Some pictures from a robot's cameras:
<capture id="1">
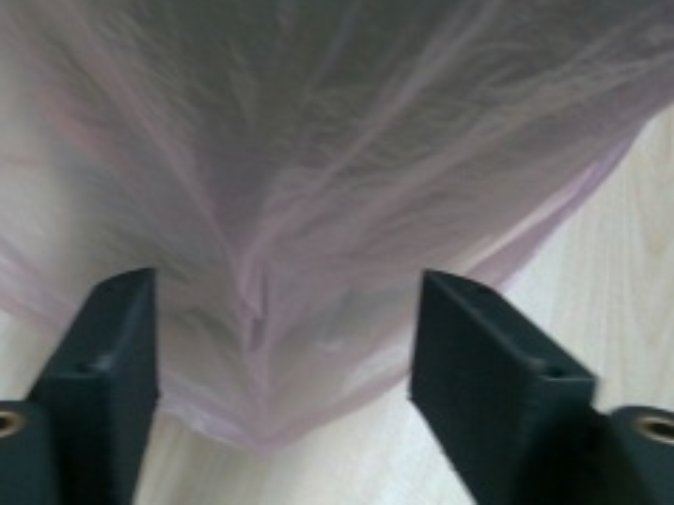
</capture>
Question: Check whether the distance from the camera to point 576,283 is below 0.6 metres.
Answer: Yes.

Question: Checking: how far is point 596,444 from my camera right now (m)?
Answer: Around 0.074 metres.

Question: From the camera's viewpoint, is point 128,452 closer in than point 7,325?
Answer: Yes.

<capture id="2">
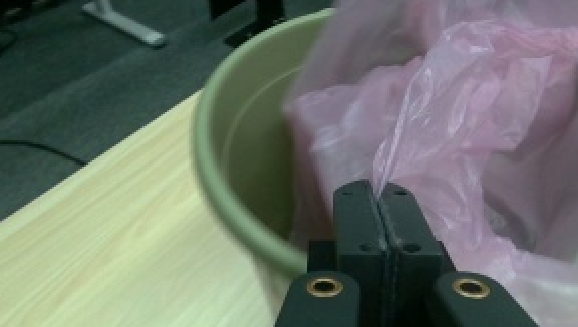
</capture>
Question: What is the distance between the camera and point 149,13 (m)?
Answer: Its depth is about 2.167 metres.

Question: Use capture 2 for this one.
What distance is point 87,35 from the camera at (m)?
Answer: Approximately 2.028 metres.

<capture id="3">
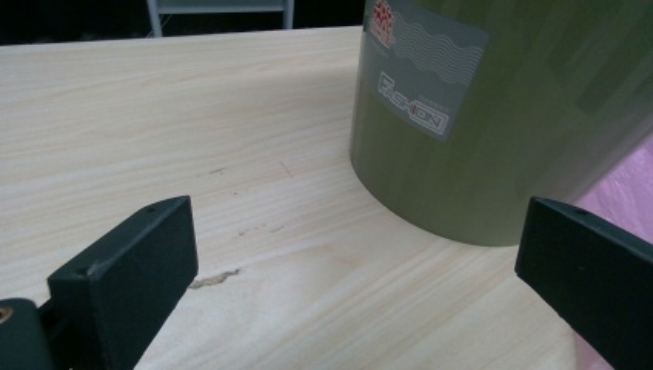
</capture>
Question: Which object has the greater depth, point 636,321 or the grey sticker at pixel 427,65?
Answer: The grey sticker at pixel 427,65 sits farther back.

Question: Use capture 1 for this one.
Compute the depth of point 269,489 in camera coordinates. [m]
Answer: Close to 0.197 metres.

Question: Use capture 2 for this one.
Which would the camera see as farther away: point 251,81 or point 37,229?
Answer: It's point 37,229.

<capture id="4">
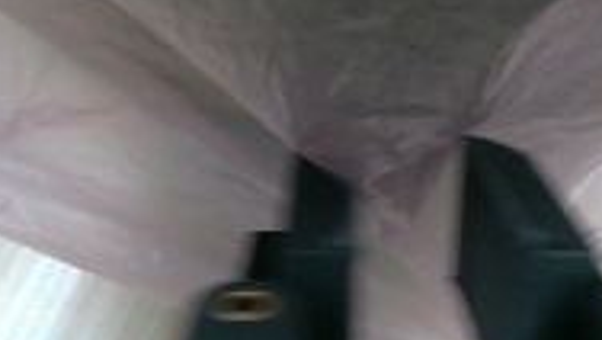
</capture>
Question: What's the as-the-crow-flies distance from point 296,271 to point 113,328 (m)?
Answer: Just about 0.157 metres.

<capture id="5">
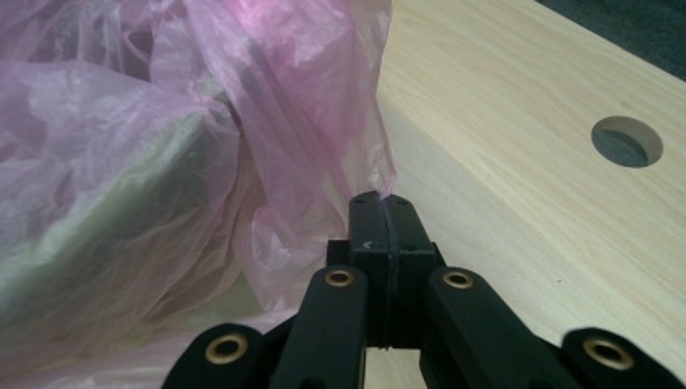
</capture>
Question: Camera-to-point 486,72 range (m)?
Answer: Approximately 0.324 metres.

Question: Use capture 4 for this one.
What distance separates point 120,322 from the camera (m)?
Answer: I'd estimate 0.221 metres.

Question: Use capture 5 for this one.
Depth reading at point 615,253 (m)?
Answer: The camera is 0.238 metres from point 615,253.

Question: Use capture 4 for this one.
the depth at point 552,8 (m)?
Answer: Looks like 0.092 metres.

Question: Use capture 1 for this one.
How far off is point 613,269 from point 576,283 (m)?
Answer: Roughly 0.018 metres in a straight line.

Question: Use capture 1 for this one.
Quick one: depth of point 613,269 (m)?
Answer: Close to 0.269 metres.

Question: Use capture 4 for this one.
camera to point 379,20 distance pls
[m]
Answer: Depth: 0.094 metres.

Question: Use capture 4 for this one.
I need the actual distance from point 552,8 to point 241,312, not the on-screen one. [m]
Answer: Around 0.058 metres, point to point.

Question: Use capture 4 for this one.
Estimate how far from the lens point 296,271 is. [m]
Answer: It's 0.079 metres away.

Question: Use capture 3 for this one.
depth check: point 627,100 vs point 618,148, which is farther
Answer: Point 618,148 is the farther one.

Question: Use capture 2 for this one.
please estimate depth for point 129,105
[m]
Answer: Point 129,105 sits about 1.667 metres away.

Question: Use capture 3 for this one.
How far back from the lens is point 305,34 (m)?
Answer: Looks like 0.465 metres.

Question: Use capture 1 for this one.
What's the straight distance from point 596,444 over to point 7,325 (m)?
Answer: I'd say 0.197 metres.

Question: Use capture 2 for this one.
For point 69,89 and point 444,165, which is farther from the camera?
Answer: My answer is point 69,89.

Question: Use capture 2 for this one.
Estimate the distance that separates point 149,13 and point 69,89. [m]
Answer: Roughly 0.626 metres.

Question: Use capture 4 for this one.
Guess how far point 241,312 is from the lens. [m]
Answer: It's roughly 0.071 metres from the lens.

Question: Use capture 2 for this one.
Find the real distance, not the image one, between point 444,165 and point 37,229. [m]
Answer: Roughly 0.398 metres in a straight line.

